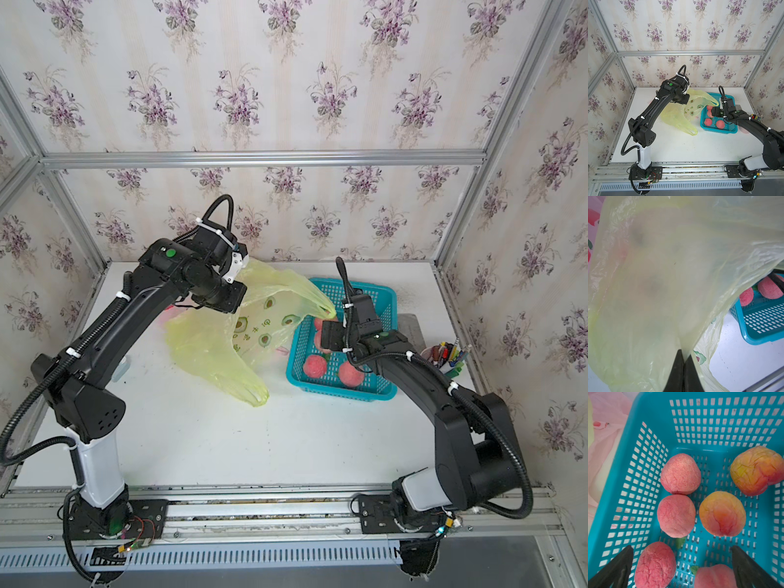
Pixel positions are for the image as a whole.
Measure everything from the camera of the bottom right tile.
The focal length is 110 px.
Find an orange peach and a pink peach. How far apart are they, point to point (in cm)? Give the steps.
Orange peach: at (722, 513), depth ≈ 14.1 cm
Pink peach: at (655, 565), depth ≈ 15.4 cm
Difference in the image plane ≈ 11.4 cm
Depth difference = 15.4 - 14.1 = 1.3 cm
Total distance = √(difference in the image plane² + depth difference²) = √(11.4² + 1.3²) = 11.5 cm
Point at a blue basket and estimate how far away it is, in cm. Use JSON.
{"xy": [726, 417], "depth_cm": 17.6}
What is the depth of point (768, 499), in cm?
18.6
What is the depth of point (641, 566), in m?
0.154
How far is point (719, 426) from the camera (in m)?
0.189
